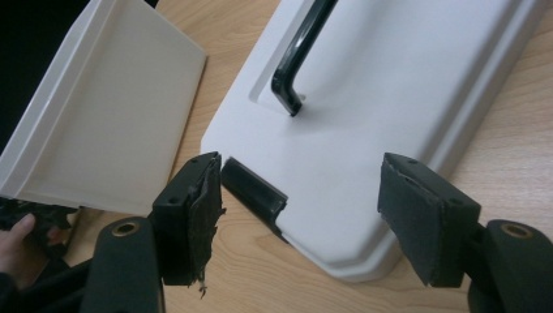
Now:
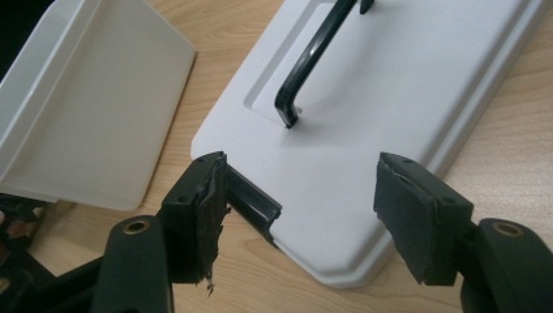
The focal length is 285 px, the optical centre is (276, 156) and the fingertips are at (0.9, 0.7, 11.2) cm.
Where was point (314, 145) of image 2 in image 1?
[318, 131]
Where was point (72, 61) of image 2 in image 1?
[85, 71]
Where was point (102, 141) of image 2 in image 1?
[117, 146]
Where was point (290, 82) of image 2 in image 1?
[284, 64]
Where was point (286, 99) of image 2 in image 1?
[282, 82]
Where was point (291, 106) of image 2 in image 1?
[291, 91]
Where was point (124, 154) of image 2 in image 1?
[139, 159]
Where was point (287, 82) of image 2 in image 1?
[282, 64]
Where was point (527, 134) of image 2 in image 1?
out of view
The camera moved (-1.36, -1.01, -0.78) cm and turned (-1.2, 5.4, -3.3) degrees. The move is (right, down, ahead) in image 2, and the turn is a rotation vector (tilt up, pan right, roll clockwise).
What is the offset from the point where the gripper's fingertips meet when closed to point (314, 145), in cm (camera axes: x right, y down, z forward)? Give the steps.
In image 1: (318, 131)
Lens distortion: small
Without the rotation = (318, 131) rotated by (1.2, -5.4, 3.3) degrees = (292, 127)
Parallax in x = 292 - 314 = -22 px
Pixels from centre = 292 - 276 = 16 px
Depth = (focal length × move right - pixels from centre × move ahead) / parallax = (285 × (-1.36) - 16 × (-0.78)) / (-22) = (-387.6 - (-12.48)) / (-22) = -375.12 / (-22) = 17.1 cm
Right of the camera = (x - centre x) × depth / focal length = (314 - 276) × 17.1 / 285 = 2.3 cm
Down from the camera = (y - centre y) × depth / focal length = (145 - 156) × 17.1 / 285 = -0.7 cm
Offset = (right, down, depth) - fingertips = (2.3, -0.7, 17.1) - (0.9, 0.7, 11.2) = (1.4, -1.4, 5.9) cm
Between the fingers? no
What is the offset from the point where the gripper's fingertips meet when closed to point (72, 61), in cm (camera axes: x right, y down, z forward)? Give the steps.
In image 1: (85, 71)
Lens distortion: small
Without the rotation = (85, 71) rotated by (1.2, -5.4, 3.3) degrees = (48, 46)
Parallax in x = 48 - 72 = -24 px
Pixels from centre = 48 - 276 = -228 px
Depth = (focal length × move right - pixels from centre × move ahead) / parallax = (285 × (-1.36) - (-228) × (-0.78)) / (-24) = (-387.6 - 177.84) / (-24) = -565.44 / (-24) = 23.6 cm
Right of the camera ≈ -17.1 cm
Down from the camera ≈ -7.9 cm
Offset = (right, down, depth) - fingertips = (-17.1, -7.9, 23.6) - (0.9, 0.7, 11.2) = (-18.0, -8.6, 12.4) cm
Between the fingers? no
